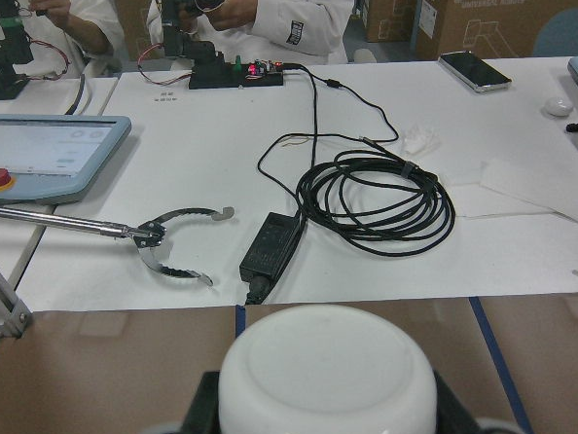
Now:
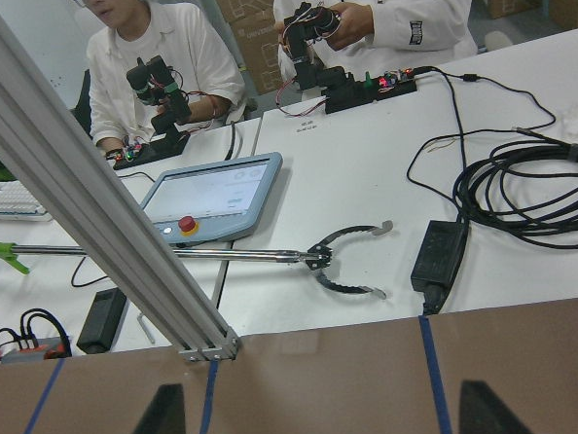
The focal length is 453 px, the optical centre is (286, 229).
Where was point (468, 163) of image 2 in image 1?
[315, 163]
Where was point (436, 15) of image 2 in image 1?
[316, 21]
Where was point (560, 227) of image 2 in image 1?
[384, 235]
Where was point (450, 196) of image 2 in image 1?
[293, 191]
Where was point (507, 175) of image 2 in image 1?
[348, 180]
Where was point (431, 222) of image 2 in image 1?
[270, 214]
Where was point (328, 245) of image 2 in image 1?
[162, 224]
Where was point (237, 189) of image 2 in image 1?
[72, 148]
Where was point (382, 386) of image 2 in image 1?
[184, 376]
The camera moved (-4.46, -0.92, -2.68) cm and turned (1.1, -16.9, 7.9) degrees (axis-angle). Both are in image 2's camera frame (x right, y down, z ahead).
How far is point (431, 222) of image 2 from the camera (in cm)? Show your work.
Match in image 1: (270, 214)
Lens distortion: small
Without the rotation = (270, 214) rotated by (-1.1, 16.9, -7.9) degrees = (404, 215)
Disparity in x = 404 - 431 = -27 px
Pixels from centre = 404 - 286 = 118 px
Depth = (focal length * move right - pixels from centre * move ahead) / disparity = (453 * (-4.46) - 118 * (-2.68)) / (-27) = (-2020.38 - (-316.24)) / (-27) = -1704.14 / (-27) = 63.1 cm
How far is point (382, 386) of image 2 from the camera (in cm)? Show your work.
Match in image 1: (184, 376)
Lens distortion: small
Without the rotation = (184, 376) rotated by (-1.1, 16.9, -7.9) degrees = (340, 387)
Disparity in x = 340 - 382 = -42 px
Pixels from centre = 340 - 286 = 54 px
Depth = (focal length * move right - pixels from centre * move ahead) / disparity = (453 * (-4.46) - 54 * (-2.68)) / (-42) = (-2020.38 - (-144.72)) / (-42) = -1875.66 / (-42) = 44.7 cm
